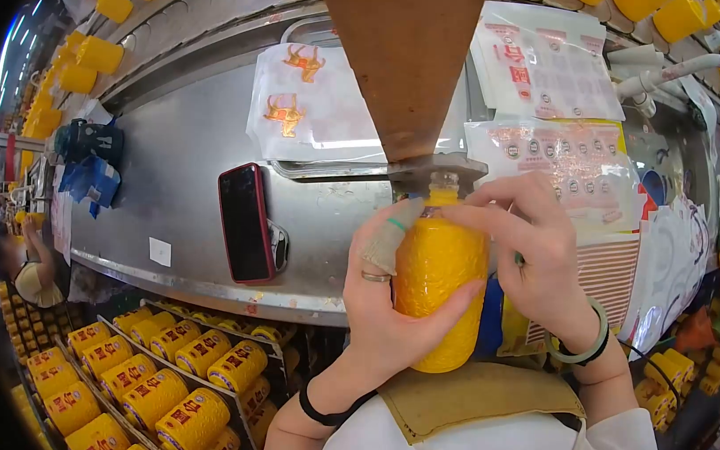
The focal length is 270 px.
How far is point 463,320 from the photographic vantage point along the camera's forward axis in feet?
0.712

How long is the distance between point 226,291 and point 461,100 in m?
0.460

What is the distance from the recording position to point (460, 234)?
0.641 ft

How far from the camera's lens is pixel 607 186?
0.908ft

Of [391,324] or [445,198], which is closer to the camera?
[391,324]

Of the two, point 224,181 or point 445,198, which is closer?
point 445,198

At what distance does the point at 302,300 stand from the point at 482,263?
257 mm

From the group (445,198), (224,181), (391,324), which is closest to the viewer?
(391,324)

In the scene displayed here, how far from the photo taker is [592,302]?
194mm

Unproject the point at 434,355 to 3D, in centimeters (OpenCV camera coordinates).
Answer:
(6.6, 12.1, 22.3)

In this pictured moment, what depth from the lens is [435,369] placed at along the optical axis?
22.7 centimetres

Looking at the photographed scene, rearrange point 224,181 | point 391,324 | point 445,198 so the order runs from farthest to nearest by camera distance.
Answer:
point 224,181 → point 445,198 → point 391,324

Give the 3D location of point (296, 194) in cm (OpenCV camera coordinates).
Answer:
(-9.0, -4.1, 37.5)

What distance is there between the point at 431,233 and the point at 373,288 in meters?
0.060

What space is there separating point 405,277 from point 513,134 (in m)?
0.235

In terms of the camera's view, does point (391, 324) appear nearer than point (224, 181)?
Yes

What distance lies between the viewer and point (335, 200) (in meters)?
0.359

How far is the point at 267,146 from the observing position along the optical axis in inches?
14.12

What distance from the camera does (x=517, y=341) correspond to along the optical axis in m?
0.315

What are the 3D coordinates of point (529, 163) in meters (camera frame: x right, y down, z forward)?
(0.217, -0.078, 0.296)

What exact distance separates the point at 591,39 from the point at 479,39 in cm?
23.6

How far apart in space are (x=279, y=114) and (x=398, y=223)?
0.262 m

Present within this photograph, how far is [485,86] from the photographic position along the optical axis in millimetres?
297
